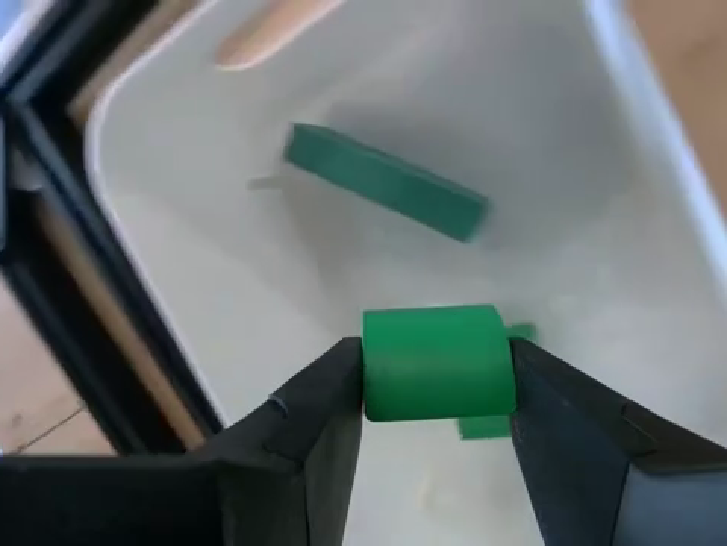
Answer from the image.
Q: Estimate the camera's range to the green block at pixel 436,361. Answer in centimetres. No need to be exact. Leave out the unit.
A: 10
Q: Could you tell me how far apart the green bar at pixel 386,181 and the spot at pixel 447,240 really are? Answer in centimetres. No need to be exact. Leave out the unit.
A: 3
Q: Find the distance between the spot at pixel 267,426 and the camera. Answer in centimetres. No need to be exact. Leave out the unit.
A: 7
